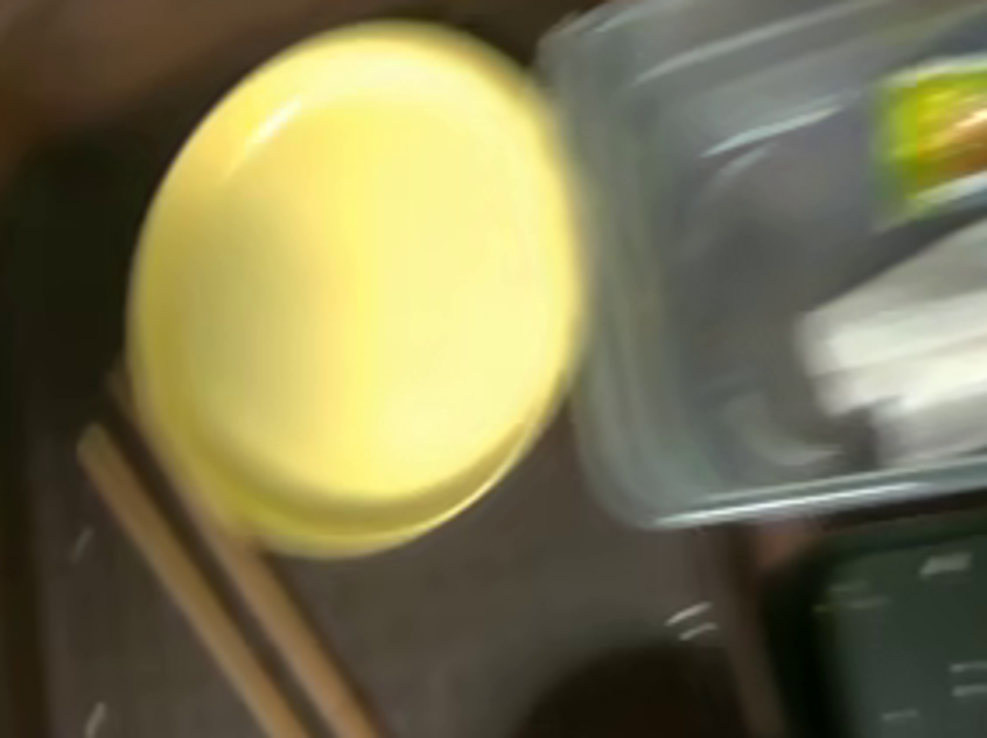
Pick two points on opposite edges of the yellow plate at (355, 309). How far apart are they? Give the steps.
Real size ≈ 18.9 cm
Opposite edges: (318, 38), (386, 544)
Size in pixels = √((386 - 318)² + (544 - 38)²) = 511 px
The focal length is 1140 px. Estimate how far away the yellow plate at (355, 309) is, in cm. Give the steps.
Distance from the camera = focal length × real size / size in pixels = 1140 × 18.9 / 511 = 42.2 cm
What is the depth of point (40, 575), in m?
0.47
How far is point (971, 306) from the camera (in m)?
0.31
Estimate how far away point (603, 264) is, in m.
0.29
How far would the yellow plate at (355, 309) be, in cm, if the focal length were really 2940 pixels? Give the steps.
Distance from the camera = focal length × real size / size in pixels = 2940 × 18.9 / 511 = 108.7 cm
